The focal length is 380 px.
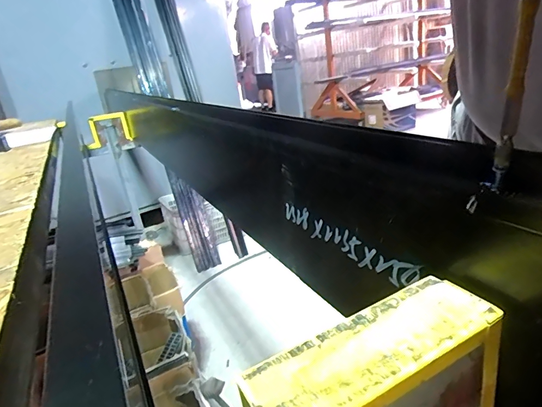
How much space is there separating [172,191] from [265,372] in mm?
2403

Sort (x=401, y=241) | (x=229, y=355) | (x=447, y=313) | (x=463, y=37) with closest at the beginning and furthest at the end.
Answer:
1. (x=447, y=313)
2. (x=401, y=241)
3. (x=463, y=37)
4. (x=229, y=355)

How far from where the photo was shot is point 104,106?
6.727 ft

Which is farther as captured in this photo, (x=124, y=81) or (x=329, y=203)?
(x=124, y=81)

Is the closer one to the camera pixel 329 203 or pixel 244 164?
pixel 329 203

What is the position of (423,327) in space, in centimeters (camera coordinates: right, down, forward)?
(7.2, 5.9, 18.1)

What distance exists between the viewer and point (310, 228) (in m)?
0.355

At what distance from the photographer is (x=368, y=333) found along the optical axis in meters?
0.183

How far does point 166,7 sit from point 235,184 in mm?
1331

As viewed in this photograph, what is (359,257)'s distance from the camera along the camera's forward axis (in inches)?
11.61

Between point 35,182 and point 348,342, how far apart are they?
1.624 feet

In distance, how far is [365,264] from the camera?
0.291 metres

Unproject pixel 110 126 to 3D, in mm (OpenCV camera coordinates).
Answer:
(-603, -291, 1438)

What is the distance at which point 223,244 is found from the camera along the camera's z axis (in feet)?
7.937

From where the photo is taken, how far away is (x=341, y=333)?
0.185 metres

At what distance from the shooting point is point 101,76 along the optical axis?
2.126m

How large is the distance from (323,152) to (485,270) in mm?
140

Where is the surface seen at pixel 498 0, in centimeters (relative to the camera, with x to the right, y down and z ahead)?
(14.1, -12.6, 23.6)

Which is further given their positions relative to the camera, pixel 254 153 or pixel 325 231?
pixel 254 153

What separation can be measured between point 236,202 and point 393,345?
174.5cm

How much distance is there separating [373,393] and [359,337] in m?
0.031

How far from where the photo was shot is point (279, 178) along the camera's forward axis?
199.1cm

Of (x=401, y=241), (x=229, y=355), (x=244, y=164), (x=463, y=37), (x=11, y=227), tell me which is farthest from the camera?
(x=244, y=164)
